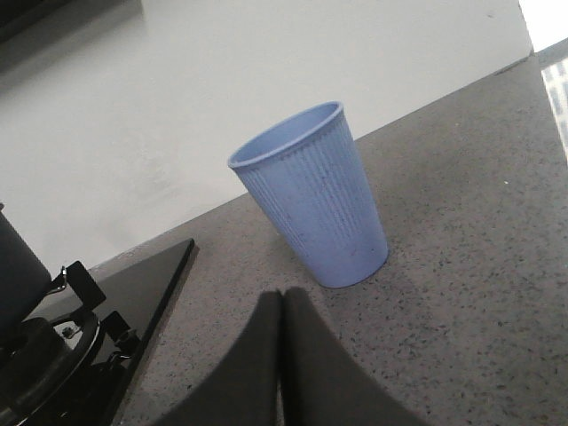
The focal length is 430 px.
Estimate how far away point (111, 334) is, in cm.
37.9
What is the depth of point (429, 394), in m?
0.185
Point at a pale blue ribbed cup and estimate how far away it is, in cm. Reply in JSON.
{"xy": [300, 169], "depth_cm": 24.3}
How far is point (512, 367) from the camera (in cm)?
17.8
